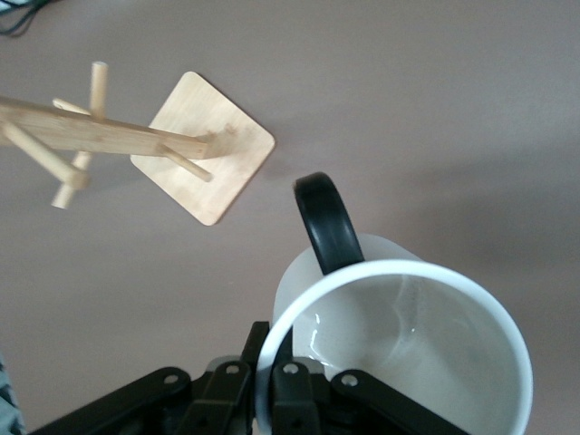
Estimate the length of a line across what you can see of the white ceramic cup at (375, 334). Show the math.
Actual size ≈ 8.5 cm
Edge pixels: (269, 334), (520, 335)
Size in the image = √((520 - 269)² + (335 - 334)²) = 251 px
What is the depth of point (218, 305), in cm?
52.9
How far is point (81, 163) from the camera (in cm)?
28.7
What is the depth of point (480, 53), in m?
0.428
